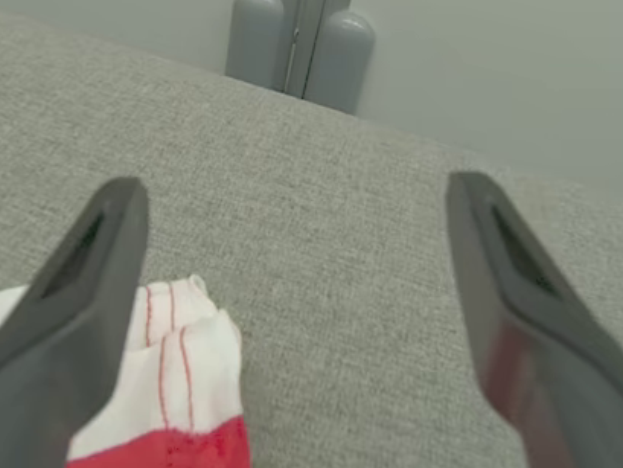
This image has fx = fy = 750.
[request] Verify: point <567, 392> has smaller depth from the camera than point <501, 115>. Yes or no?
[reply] yes
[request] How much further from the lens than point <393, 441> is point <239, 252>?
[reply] around 2.9 centimeters
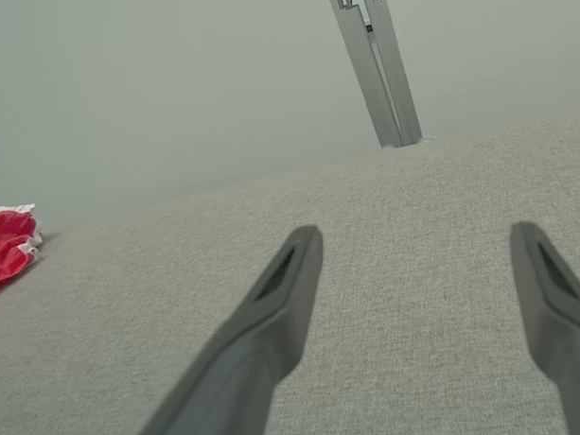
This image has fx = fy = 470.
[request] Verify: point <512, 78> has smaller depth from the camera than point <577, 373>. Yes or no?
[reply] no
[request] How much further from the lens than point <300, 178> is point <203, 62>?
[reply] around 31.2 centimeters
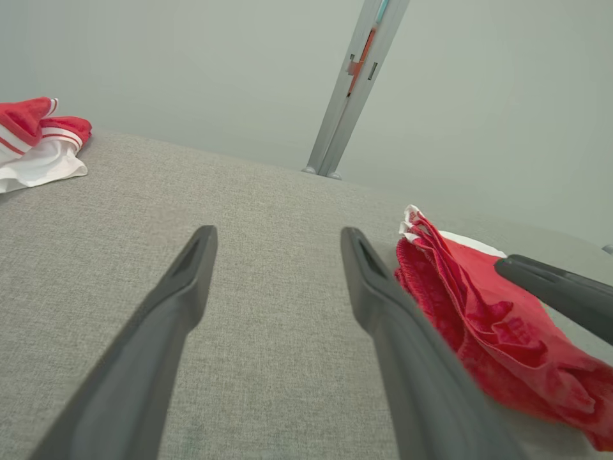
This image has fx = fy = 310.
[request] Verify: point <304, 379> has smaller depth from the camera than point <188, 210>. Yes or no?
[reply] yes
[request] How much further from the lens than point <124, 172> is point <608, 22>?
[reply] around 33.2 centimeters
